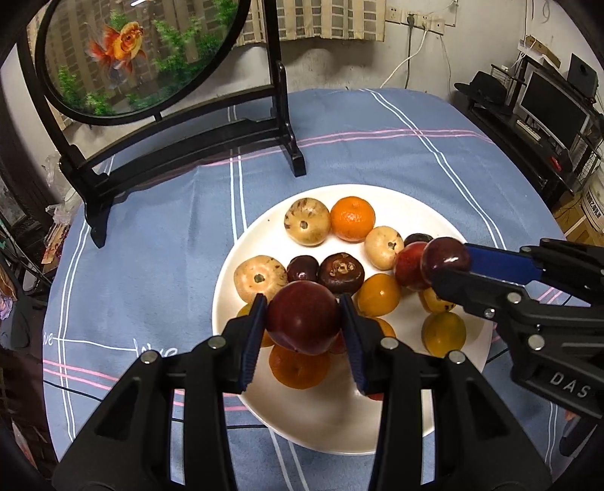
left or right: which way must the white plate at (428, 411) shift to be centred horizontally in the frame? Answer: left
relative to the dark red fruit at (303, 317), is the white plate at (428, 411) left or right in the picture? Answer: right
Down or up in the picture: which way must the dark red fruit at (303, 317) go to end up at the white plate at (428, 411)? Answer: down
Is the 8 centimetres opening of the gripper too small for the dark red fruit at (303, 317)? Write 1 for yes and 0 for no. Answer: 0
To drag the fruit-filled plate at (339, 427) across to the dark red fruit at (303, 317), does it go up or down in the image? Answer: up
